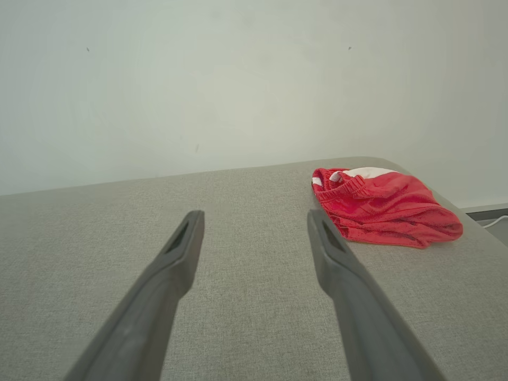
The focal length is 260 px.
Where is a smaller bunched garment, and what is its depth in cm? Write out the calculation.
Position in the image: (383, 206)
Endpoints: (318, 200), (453, 213)
Size in pixels = √((453 - 318)² + (213 - 200)²) = 136 px
Physical size ≈ 15.1 cm
Distance from the camera = focal length × physical size / size in pixels = 260 × 15.1 / 136 = 28.9 cm
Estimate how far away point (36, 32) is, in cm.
49.8
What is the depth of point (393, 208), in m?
0.309
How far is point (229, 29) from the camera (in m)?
0.527
